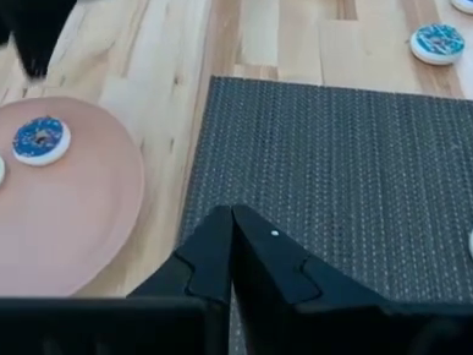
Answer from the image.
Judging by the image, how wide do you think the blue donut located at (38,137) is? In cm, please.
The blue donut located at (38,137): about 4.6 centimetres.
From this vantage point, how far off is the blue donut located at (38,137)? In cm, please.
About 34.4 centimetres.
